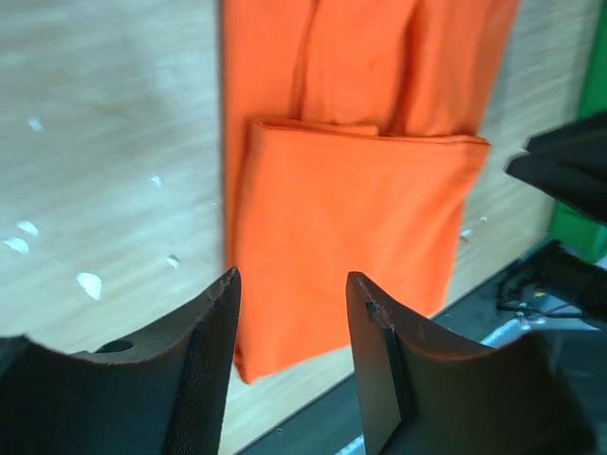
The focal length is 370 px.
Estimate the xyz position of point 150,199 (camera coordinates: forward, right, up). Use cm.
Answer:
(21.0, -8.7, 1.7)

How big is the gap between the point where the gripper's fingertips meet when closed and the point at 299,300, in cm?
13.5

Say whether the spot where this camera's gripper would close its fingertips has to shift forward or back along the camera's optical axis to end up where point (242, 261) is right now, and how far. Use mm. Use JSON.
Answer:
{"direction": "forward", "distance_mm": 92}

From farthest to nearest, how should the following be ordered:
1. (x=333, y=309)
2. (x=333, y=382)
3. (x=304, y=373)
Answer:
(x=333, y=382)
(x=304, y=373)
(x=333, y=309)

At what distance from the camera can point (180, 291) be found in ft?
0.797

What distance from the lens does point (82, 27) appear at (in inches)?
6.48

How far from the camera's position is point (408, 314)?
96 mm

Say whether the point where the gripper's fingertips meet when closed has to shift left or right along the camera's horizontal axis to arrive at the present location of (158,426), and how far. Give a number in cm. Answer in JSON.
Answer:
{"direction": "left", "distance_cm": 2.1}

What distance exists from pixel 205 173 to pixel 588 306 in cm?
48.5

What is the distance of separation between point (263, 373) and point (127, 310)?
11.3cm

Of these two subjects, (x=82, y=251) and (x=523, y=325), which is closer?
(x=82, y=251)

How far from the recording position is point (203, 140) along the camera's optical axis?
0.212 metres

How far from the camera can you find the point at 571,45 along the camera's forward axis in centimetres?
36.1

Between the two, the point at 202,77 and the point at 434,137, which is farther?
the point at 434,137

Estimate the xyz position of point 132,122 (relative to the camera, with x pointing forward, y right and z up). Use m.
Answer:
(0.190, -0.088, 0.055)

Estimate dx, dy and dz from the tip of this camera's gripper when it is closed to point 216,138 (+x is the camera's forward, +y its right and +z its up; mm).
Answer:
(67, -48, 71)

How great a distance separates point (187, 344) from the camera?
0.076 m

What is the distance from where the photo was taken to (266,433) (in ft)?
1.149

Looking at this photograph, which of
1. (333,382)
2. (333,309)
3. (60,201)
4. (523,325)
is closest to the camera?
(60,201)

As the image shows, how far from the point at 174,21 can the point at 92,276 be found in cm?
14.4

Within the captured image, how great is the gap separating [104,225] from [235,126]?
90mm

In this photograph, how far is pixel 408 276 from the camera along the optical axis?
1.140ft

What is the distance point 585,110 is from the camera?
407mm

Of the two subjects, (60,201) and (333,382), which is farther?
(333,382)

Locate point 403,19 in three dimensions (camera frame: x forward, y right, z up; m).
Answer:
(0.237, 0.064, 0.135)

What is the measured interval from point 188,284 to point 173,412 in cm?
18.5
